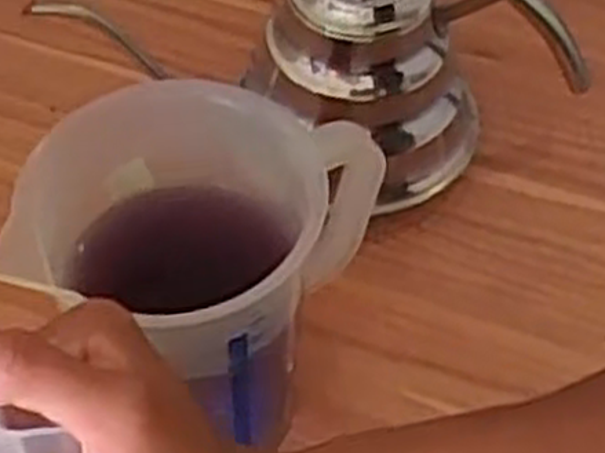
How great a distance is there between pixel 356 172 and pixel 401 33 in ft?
0.37

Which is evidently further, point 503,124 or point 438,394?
point 503,124

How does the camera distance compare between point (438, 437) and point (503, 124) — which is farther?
point (503, 124)

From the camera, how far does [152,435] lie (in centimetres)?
32.2

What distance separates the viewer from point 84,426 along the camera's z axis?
1.034 ft

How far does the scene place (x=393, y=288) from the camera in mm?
595

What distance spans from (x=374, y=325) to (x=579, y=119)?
200mm

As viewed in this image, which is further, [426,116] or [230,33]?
[230,33]

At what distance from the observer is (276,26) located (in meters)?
0.59

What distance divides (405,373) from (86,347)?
253 mm

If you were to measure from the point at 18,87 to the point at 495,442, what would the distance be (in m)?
0.42

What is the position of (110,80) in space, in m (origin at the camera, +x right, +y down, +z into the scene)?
(-0.122, -0.093, 0.696)

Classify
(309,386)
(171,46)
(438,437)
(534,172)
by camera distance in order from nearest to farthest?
(438,437) < (309,386) < (534,172) < (171,46)

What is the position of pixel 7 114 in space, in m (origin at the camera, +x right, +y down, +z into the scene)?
(-0.183, -0.070, 0.680)

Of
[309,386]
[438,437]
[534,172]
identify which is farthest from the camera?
[534,172]

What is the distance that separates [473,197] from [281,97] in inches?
4.92

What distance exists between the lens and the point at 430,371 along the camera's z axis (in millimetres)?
572

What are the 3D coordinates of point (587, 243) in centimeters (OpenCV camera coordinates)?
(16.1, 0.9, 61.6)

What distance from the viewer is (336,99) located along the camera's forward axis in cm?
57.1

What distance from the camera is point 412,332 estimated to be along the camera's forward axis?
58.2cm

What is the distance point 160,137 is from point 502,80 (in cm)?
29.3

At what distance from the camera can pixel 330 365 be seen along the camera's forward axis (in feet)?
1.86

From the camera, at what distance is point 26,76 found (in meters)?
0.69
